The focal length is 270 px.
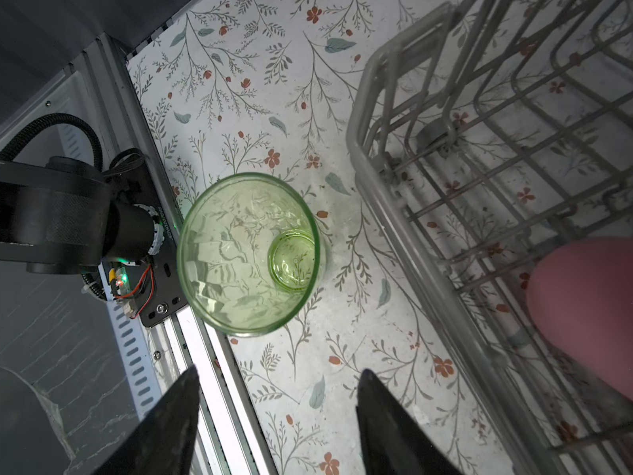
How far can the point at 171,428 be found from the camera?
0.206 ft

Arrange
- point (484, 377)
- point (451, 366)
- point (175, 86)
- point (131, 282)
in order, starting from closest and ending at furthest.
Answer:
point (484, 377), point (451, 366), point (131, 282), point (175, 86)

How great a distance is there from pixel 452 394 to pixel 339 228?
16.3 cm

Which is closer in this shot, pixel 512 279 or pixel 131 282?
pixel 512 279

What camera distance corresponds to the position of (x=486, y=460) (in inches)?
9.29

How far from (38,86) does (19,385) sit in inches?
16.50

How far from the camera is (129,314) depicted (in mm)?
290

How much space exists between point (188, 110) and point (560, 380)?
0.437 m

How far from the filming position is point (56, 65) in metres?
0.356

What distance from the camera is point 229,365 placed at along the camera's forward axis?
27.4 cm

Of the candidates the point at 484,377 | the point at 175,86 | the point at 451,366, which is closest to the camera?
the point at 484,377

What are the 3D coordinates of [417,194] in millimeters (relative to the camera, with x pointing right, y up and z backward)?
(92, 38, -265)

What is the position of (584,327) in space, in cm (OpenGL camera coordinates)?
(13.4, -4.2, -15.6)

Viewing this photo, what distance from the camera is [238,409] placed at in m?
0.268

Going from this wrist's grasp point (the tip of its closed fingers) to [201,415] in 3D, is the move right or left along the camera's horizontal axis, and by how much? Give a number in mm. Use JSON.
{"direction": "left", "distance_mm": 21}

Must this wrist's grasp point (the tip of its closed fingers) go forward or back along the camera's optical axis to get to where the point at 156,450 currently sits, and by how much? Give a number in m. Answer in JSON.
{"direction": "back", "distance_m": 0.039}

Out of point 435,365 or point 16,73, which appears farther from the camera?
point 16,73

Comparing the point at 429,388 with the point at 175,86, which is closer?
the point at 429,388

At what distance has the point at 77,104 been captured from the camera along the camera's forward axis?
0.348 metres

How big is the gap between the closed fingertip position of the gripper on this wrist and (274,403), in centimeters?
20.1

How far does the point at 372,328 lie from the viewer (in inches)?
10.17

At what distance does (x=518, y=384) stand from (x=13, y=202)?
39.0 centimetres

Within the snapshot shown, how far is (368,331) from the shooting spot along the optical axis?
25.9 centimetres

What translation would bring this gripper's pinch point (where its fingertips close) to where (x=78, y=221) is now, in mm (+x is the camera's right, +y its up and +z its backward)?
(-143, 59, -59)

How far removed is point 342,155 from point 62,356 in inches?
16.45

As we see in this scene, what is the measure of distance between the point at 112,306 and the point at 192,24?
358 millimetres

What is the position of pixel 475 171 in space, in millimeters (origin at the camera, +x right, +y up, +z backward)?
(138, 55, -257)
